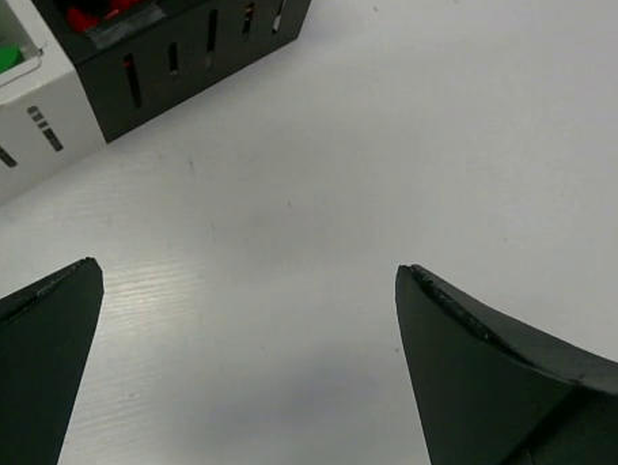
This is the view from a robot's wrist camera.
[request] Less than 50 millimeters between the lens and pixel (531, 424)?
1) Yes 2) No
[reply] 2
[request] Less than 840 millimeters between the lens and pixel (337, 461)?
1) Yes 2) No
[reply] 1
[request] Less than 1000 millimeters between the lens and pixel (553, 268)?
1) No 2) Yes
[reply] 2
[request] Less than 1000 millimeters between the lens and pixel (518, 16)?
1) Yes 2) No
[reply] 1
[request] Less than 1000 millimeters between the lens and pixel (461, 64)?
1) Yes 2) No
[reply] 1
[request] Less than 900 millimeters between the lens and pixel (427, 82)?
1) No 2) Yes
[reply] 2
